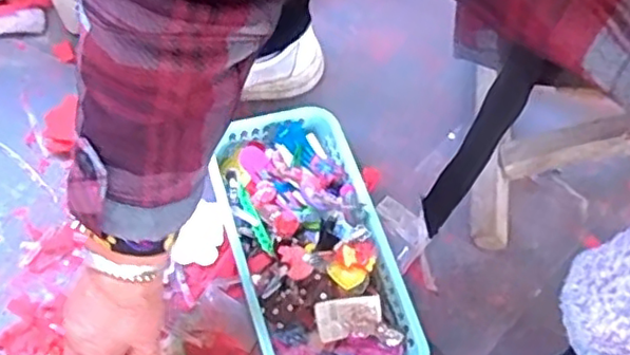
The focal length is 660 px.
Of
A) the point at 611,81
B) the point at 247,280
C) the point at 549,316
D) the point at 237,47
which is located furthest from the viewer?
the point at 549,316

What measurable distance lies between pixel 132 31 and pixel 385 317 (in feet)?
1.10

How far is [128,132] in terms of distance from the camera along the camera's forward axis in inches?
14.76

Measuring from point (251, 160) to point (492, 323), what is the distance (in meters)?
0.26

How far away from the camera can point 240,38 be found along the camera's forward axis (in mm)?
363

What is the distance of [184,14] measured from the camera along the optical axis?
322mm

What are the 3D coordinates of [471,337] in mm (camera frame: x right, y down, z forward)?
(136, 142, 604)

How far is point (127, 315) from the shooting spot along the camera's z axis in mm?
468

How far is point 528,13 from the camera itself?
237mm

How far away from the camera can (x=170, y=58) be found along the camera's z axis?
0.35 m

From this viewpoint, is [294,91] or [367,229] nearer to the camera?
[367,229]

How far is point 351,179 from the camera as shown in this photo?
2.023 feet

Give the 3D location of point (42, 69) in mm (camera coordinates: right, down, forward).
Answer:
(-286, -114, 676)

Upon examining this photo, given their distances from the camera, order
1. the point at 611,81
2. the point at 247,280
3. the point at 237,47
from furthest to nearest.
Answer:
the point at 247,280
the point at 237,47
the point at 611,81

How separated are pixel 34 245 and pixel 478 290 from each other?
1.339 feet

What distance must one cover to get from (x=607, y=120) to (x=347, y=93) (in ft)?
0.78

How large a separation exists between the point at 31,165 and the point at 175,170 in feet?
0.96

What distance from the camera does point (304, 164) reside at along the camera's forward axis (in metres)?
0.63

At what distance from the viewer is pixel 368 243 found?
574 millimetres

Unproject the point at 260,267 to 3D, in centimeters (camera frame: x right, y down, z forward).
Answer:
(-5.0, 8.1, 59.1)

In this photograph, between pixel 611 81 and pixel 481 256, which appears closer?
pixel 611 81

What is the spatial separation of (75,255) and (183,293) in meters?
0.11
